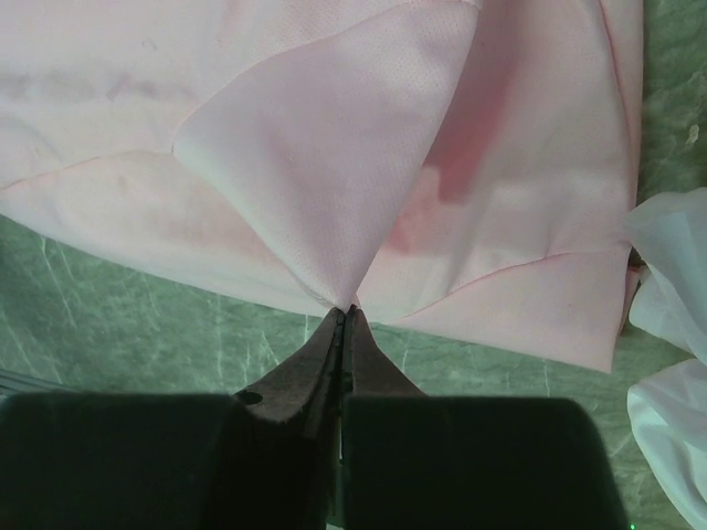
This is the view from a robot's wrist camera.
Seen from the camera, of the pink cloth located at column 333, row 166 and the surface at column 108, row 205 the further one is the surface at column 108, row 205.
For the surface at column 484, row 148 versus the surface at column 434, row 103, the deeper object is the surface at column 484, row 148.
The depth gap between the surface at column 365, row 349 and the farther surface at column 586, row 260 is 9 cm.
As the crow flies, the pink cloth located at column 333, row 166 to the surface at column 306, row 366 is 9 cm.
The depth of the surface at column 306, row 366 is 9 cm.
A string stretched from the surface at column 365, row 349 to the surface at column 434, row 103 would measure 11 cm.
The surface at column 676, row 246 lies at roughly 12 cm from the camera.
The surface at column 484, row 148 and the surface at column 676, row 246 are 9 cm apart.
